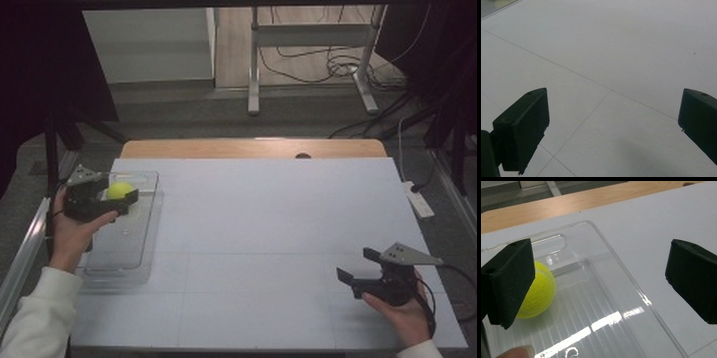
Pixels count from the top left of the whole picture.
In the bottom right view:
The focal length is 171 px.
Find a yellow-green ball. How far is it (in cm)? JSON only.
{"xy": [537, 289], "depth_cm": 18.0}
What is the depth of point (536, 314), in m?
0.19
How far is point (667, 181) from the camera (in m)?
0.49
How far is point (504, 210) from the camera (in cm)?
38.1
